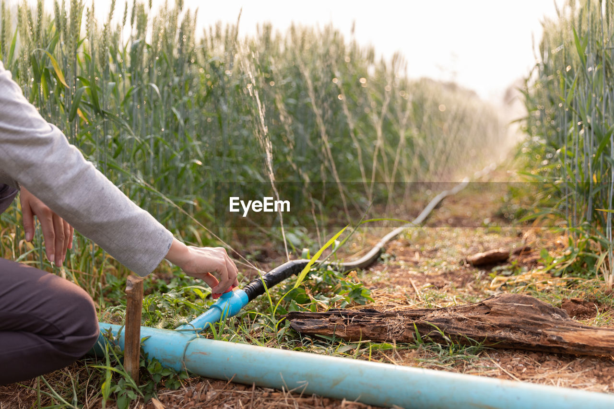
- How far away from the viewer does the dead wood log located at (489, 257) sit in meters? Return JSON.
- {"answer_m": 1.87}
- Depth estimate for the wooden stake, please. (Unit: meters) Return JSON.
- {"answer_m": 1.07}
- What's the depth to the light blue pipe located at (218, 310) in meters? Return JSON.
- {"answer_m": 1.24}
